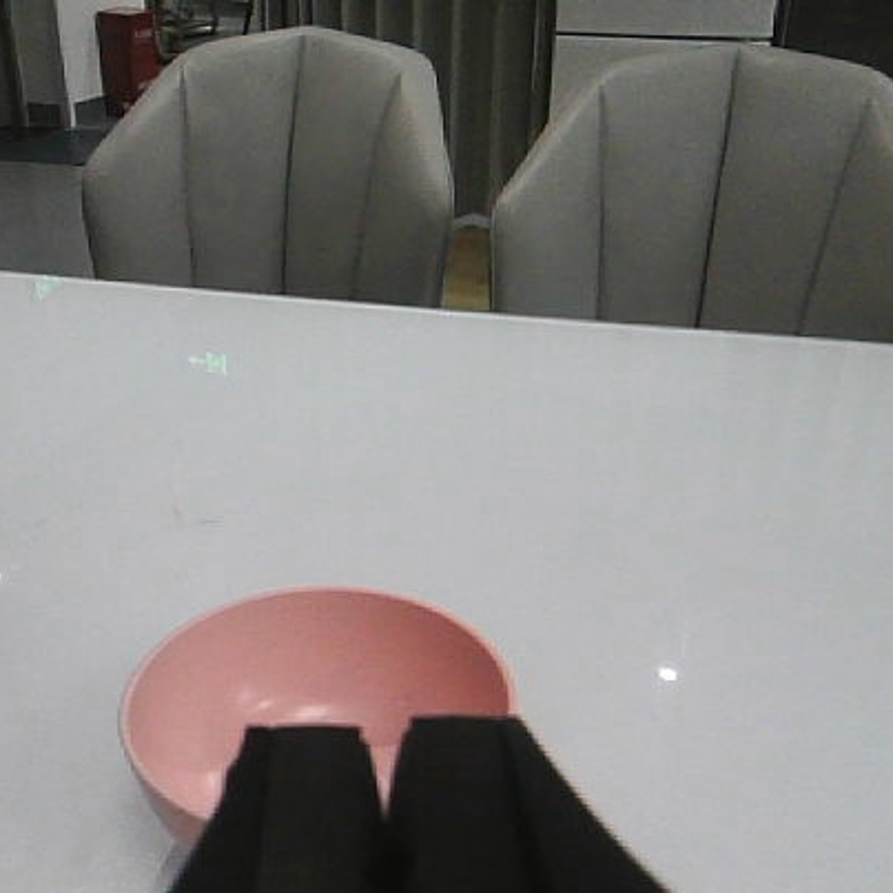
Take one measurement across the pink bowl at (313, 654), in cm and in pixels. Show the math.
Actual size ≈ 13.5 cm
Edge pixels: (125, 742), (494, 654)
Size in pixels = √((494 - 125)² + (742 - 654)²) = 379 px
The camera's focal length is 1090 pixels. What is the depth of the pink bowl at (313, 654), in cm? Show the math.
Distance from the camera = focal length · actual size / size in pixels = 1090 · 13.5 / 379 = 38.8 cm
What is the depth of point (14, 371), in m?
0.80
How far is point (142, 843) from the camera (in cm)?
39.6
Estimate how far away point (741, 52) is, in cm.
123.1
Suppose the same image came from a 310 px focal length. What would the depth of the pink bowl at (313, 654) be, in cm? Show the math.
Distance from the camera = focal length · actual size / size in pixels = 310 · 13.5 / 379 = 11.0 cm
